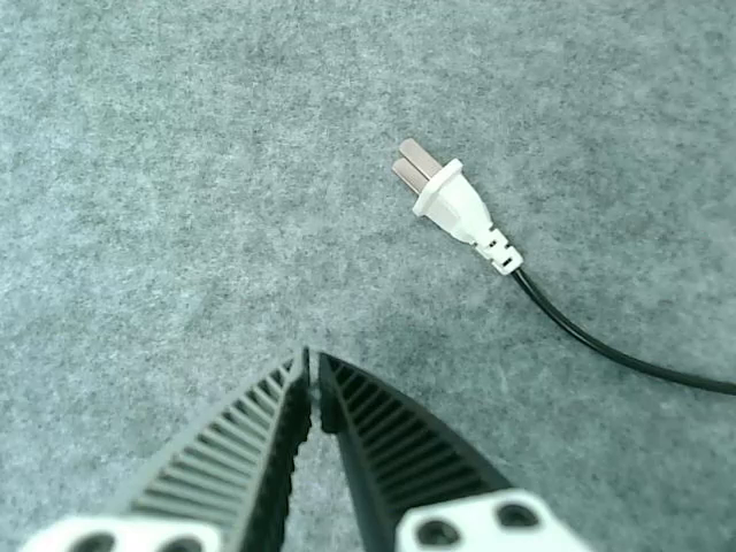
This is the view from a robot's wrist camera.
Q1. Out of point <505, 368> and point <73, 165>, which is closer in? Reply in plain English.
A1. Looking at point <505, 368> and point <73, 165>, what sits nearer the lens is point <505, 368>.

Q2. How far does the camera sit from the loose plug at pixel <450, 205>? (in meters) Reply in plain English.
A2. The distance from the camera to the loose plug at pixel <450, 205> is 0.150 m.

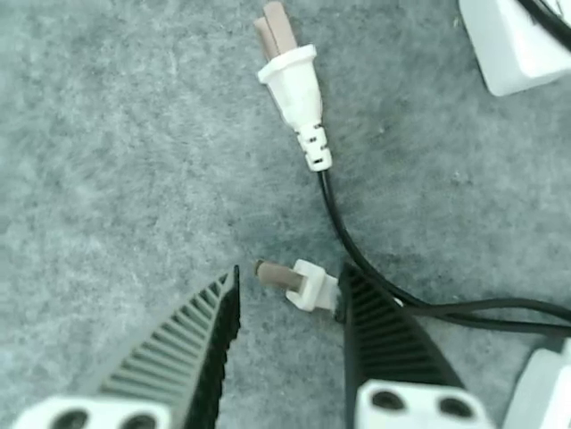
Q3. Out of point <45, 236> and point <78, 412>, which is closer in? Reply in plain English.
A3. Looking at point <45, 236> and point <78, 412>, what sits nearer the lens is point <78, 412>.

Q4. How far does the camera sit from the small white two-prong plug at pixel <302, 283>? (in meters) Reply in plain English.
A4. The distance from the camera to the small white two-prong plug at pixel <302, 283> is 0.124 m.

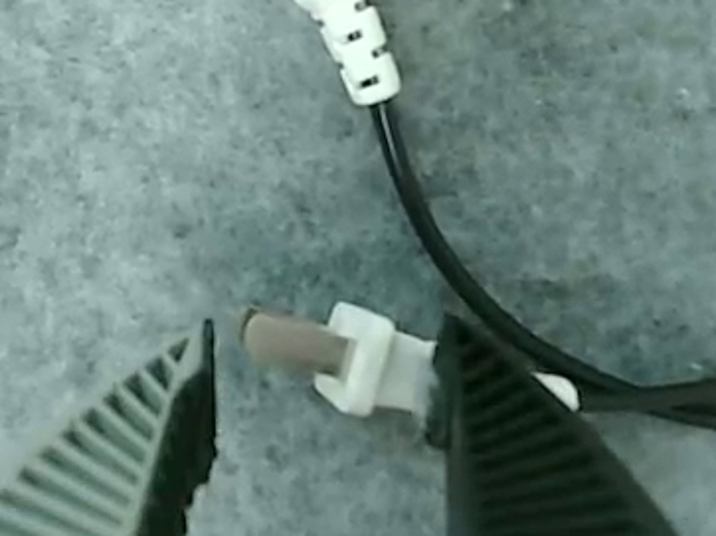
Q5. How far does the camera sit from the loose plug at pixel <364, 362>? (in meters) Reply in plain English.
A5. The distance from the camera to the loose plug at pixel <364, 362> is 0.123 m.

